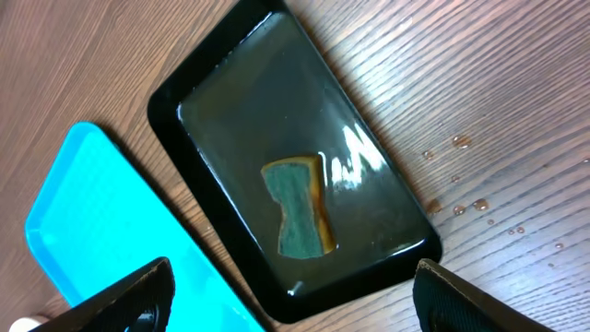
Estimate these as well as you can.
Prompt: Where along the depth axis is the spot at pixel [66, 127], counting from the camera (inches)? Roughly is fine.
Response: 17 in

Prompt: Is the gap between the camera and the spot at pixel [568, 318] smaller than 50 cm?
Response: Yep

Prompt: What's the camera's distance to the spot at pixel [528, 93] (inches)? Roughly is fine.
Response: 9 in

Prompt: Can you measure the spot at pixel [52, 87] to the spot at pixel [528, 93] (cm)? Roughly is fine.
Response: 56 cm

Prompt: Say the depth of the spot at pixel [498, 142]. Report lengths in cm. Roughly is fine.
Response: 23 cm

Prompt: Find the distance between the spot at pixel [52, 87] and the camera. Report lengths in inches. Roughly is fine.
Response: 17 in

